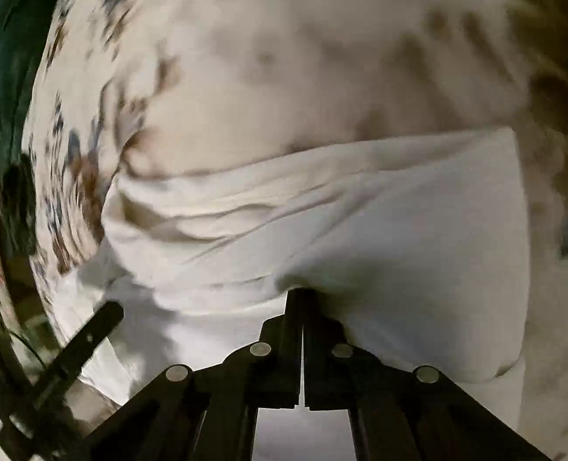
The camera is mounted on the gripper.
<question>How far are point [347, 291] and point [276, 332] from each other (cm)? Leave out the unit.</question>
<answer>3.3</answer>
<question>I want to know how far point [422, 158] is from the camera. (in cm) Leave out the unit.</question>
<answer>7.7</answer>
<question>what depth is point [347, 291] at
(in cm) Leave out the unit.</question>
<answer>10.2</answer>
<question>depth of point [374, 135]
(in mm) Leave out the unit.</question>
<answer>81</answer>
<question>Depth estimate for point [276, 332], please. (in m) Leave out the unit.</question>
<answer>0.090</answer>
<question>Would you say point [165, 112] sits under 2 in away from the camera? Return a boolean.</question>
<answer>false</answer>
